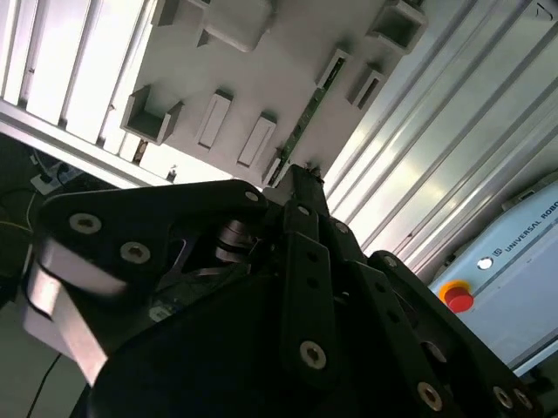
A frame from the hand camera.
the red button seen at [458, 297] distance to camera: 15 in
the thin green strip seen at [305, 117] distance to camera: 13 in
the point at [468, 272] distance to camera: 15 in
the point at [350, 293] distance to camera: 4 in
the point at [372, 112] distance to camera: 13 in
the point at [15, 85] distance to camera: 13 in
